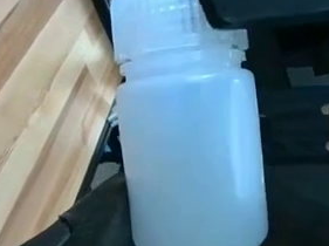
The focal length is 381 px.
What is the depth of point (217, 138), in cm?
8.3
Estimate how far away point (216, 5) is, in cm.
7.9
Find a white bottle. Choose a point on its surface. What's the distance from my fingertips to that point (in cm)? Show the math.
Where the fingertips would meet: at (200, 191), depth ~ 11.0 cm
White bottle: at (191, 128), depth ~ 8.3 cm
Forward = object depth - fingertip depth = 8.3 - 11.0 = -2.7 cm
Right of the fingertips ~ -0.4 cm
Down from the fingertips ~ -1.8 cm
Distance = sqrt(forward**2 + right**2 + down**2) = sqrt((-2.7)**2 + (-0.4)**2 + (-1.8)**2) = 3.3 cm
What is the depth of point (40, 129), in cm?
43.4
